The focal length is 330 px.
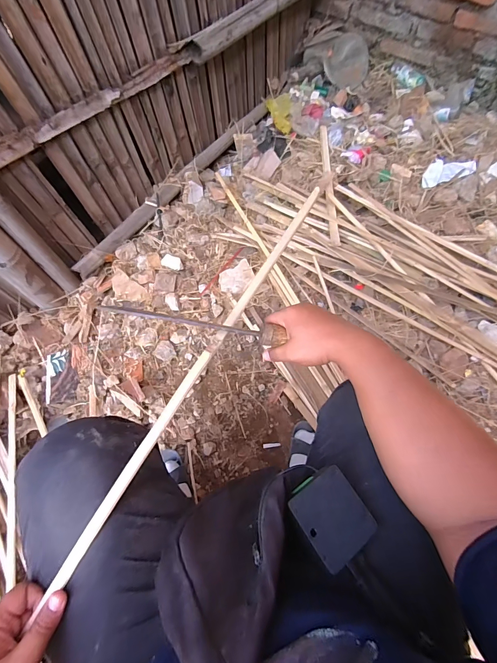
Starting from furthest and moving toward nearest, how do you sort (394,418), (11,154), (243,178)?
(243,178) > (11,154) > (394,418)

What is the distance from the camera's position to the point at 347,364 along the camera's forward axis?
1.253ft

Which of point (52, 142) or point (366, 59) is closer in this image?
point (52, 142)

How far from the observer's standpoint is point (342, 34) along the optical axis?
1.26 m

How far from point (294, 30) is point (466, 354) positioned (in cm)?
132.1

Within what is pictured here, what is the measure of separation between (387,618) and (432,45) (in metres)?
1.68

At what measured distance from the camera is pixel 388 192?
41.83 inches

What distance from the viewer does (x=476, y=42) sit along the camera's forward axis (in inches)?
44.67

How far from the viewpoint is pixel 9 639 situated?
31.8cm

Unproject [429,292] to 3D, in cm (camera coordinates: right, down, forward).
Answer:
(48.6, -10.4, 88.2)

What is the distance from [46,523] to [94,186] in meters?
0.81

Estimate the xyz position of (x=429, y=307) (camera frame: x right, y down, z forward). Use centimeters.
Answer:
(47.4, -6.3, 86.1)

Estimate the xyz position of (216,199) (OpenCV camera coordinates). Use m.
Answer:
(-0.105, -0.434, 1.077)

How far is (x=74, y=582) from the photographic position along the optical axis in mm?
344

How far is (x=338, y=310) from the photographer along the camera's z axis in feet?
3.06

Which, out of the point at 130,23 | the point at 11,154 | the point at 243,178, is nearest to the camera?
the point at 11,154

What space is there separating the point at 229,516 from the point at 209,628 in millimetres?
125

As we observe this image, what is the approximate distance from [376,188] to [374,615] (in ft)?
3.65

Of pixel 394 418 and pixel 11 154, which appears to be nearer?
pixel 394 418

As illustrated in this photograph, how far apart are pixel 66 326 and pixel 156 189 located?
0.50 metres

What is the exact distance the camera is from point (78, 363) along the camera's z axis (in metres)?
0.85

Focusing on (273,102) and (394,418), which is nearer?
(394,418)

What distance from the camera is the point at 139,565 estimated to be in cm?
35.8
